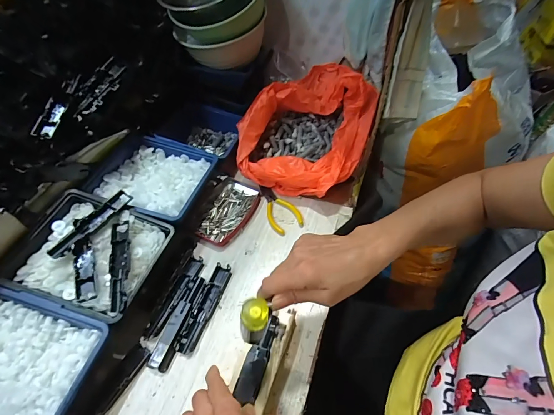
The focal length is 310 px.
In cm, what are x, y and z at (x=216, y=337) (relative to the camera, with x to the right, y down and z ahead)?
(-7.6, 16.4, 38.6)

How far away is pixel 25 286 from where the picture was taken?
1.188 ft

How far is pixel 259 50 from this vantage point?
55.0cm

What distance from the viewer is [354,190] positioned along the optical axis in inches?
19.83

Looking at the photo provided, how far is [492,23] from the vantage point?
64.8 cm

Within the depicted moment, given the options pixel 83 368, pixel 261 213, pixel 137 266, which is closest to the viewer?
pixel 83 368

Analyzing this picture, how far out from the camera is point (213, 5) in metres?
0.445

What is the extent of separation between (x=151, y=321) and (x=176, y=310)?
0.120ft

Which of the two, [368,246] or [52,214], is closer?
[368,246]

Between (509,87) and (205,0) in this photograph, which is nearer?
(205,0)

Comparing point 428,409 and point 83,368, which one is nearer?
point 428,409

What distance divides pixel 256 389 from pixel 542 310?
26.5 cm

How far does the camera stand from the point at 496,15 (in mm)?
629

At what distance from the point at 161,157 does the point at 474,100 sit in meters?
0.483

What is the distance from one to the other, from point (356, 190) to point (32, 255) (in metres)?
0.464

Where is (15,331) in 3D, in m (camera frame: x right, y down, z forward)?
(-0.289, 0.137, 0.340)

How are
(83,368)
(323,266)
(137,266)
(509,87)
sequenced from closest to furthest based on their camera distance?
(323,266), (83,368), (137,266), (509,87)

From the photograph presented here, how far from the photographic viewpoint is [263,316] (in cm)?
25.9

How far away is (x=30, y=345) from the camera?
1.105ft

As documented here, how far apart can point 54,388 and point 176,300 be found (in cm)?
14.8

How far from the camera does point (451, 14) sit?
677mm

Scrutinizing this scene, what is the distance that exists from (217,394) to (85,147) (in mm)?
386

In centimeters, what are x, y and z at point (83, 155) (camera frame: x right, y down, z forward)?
(-29.0, -7.7, 46.1)
